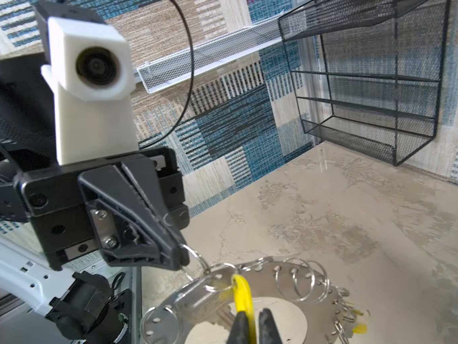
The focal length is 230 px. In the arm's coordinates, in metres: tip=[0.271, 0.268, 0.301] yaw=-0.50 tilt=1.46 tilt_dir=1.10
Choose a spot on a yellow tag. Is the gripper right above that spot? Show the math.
Yellow tag: at (242, 295)
Spot straight below the gripper: below the picture
Error right in the picture: about -0.002 m
Error up in the picture: about 0.008 m
Picture right, in the arm's axes = (cos(yaw), sin(yaw)) = (cos(-0.50), sin(-0.50)) = (0.878, -0.479)
Picture up, in the arm's axes = (-sin(yaw), cos(yaw)) = (0.479, 0.878)
Move = error right * picture right + error up * picture up = -0.002 * (0.878, -0.479) + 0.008 * (0.479, 0.878) = (0.002, 0.008) m
New position = tip + move = (0.271, 0.268) + (0.002, 0.008) = (0.273, 0.276) m
Length of the move = sqrt(0.002^2 + 0.008^2) = 0.008 m
Lined up (within 0.02 m)? 0.008 < 0.02, so yes
